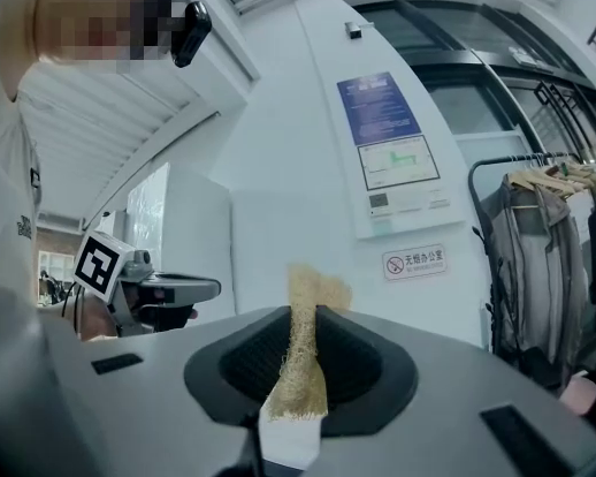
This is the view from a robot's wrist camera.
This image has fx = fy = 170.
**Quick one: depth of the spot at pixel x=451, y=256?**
51.6 centimeters.

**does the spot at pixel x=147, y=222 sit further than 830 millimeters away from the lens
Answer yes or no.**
No.

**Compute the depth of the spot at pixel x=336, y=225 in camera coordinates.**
69.4 centimeters.

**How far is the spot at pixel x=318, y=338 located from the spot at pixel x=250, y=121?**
118.5 centimeters.

